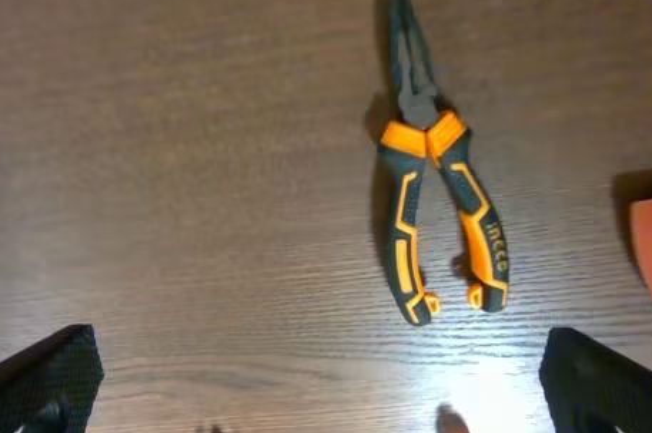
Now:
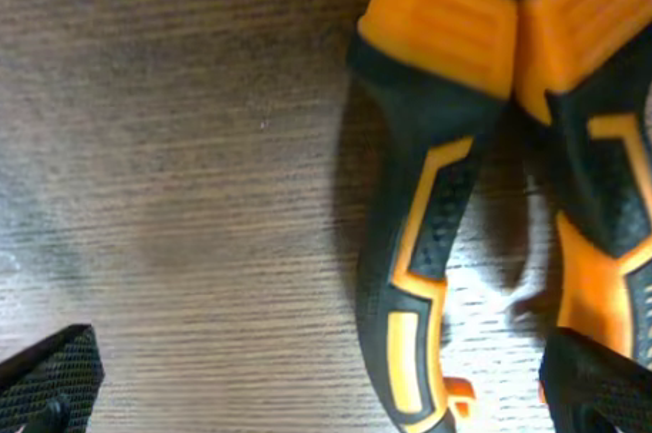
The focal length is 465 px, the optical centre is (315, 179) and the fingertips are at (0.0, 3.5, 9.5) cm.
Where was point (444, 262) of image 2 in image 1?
[414, 219]
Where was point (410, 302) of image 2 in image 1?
[403, 235]
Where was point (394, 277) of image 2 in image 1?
[396, 223]
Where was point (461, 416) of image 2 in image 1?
[432, 308]
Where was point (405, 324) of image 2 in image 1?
[402, 245]
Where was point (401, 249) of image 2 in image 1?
[398, 212]
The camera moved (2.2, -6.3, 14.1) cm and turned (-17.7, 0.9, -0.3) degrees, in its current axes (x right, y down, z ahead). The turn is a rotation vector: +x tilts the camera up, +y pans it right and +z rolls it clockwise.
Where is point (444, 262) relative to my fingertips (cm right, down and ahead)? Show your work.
Match in image 1: (414, 219)
Lens distortion: small
With the camera's turn undone = (414, 219) rotated by (17.7, -0.9, 0.3) degrees = (409, 74)
Disparity in y = 74 - 262 = -188 px
Pixels from centre = 74 - 179 = -105 px
Depth = (focal length * move down - pixels from centre * move ahead) / disparity = (465 * (-6.3) - (-105) * 14.1) / (-188) = (-2929.5 - (-1480.5)) / (-188) = -1449 / (-188) = 7.7 cm
Right of the camera = (x - centre x) * depth / focal length = (444 - 315) * 7.7 / 465 = 2.1 cm
Down from the camera = (y - centre y) * depth / focal length = (262 - 179) * 7.7 / 465 = 1.4 cm
From the fingertips = (right, down, depth) - fingertips = (2.1, 1.4, 7.7) - (0.0, 3.5, 9.5) = (2.1, -2.1, -1.8) cm
Is that point where the fingertips would close? no
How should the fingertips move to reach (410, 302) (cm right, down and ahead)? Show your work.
Match in image 1: (403, 235)
Lens distortion: small
With the camera's turn undone = (403, 235) rotated by (17.7, -0.9, 0.3) degrees = (396, 91)
Disparity in y = 91 - 302 = -211 px
Pixels from centre = 91 - 179 = -88 px
Depth = (focal length * move down - pixels from centre * move ahead) / disparity = (465 * (-6.3) - (-88) * 14.1) / (-211) = (-2929.5 - (-1240.8)) / (-211) = -1688.7 / (-211) = 8.0 cm
Right of the camera = (x - centre x) * depth / focal length = (410 - 315) * 8.0 / 465 = 1.6 cm
Down from the camera = (y - centre y) * depth / focal length = (302 - 179) * 8.0 / 465 = 2.1 cm
From the fingertips = (right, down, depth) - fingertips = (1.6, 2.1, 8.0) - (0.0, 3.5, 9.5) = (1.6, -1.4, -1.5) cm
Is that point where the fingertips would close? no
